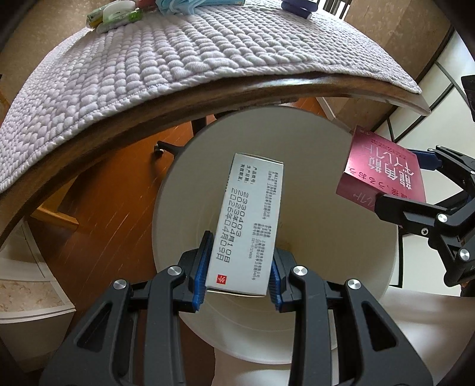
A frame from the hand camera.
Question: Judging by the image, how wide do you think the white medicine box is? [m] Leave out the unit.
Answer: 0.030

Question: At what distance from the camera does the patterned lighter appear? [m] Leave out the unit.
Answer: not in view

